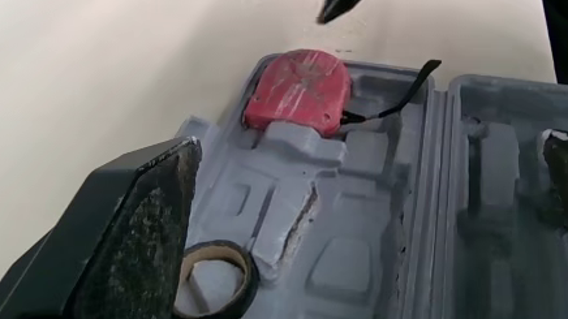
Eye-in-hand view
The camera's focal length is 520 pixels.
how far between the tool case and the red tape measure

~12.5 centimetres

Please work out how wide the red tape measure is.

~5.9 centimetres

Range to the tool case?

~23.7 centimetres

Which one's further back, the red tape measure or the tape roll?

The red tape measure

